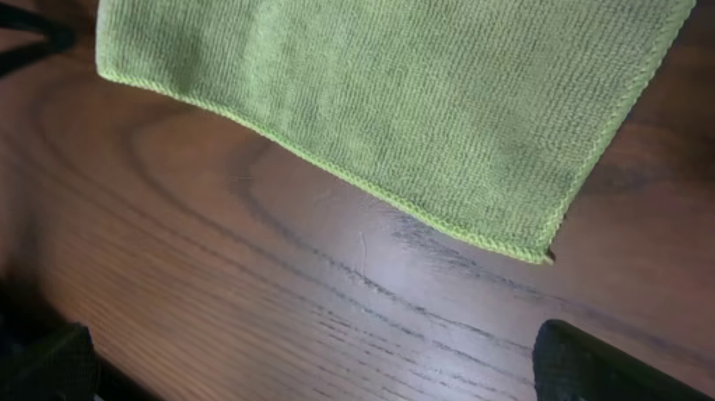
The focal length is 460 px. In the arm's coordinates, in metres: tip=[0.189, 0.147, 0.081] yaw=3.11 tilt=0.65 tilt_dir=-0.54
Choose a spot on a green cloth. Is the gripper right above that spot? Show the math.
Green cloth: at (441, 64)
Spot straight below the gripper: (447, 256)
Error right in the picture ~ -0.004 m
Error up in the picture ~ 0.071 m
Picture right, in the arm's axes = (cos(yaw), sin(yaw)) = (cos(3.11), sin(3.11)) = (-1.000, 0.032)
Picture up, in the arm's axes = (-sin(yaw), cos(yaw)) = (-0.032, -1.000)
Move = error right * picture right + error up * picture up = -0.004 * (-1.000, 0.032) + 0.071 * (-0.032, -1.000) = (0.002, -0.071) m
Target = tip + move = (0.189, 0.147) + (0.002, -0.071) = (0.191, 0.076) m
Length of the move = sqrt(0.002**2 + (-0.071)**2) = 0.071 m
Lined up (within 0.02 m)? 0.071 >= 0.02, so no
